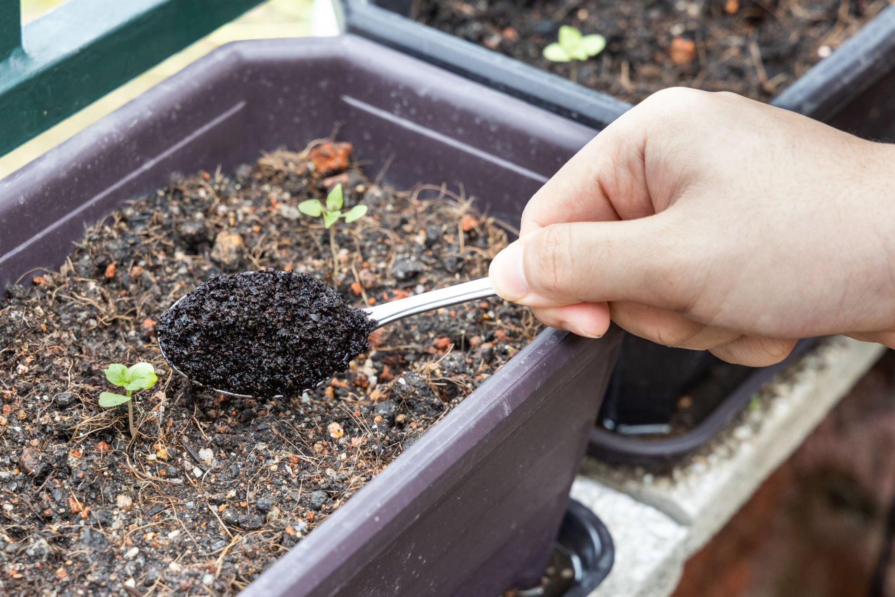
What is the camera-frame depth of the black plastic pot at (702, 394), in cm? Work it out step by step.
Opposite edges: (599, 415), (814, 345)
Physical size across the view ≈ 8.4 cm
Size in pixels = sqrt((814 - 599)^2 + (415 - 345)^2) = 226 px
Focal length ≈ 2010 px
Depth = focal length * physical size / size in pixels = 2010 * 8.4 / 226 = 74.7 cm
